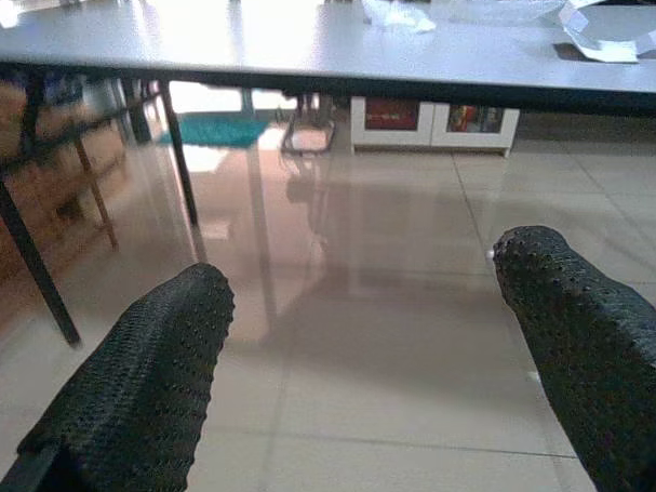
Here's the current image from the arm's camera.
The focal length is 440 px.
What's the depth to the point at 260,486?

Looks like 72.9 centimeters.

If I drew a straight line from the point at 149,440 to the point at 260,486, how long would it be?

Roughly 77.0 centimeters in a straight line.

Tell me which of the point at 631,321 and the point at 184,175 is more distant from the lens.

the point at 184,175

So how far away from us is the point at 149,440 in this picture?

Approximately 6.2 centimeters.

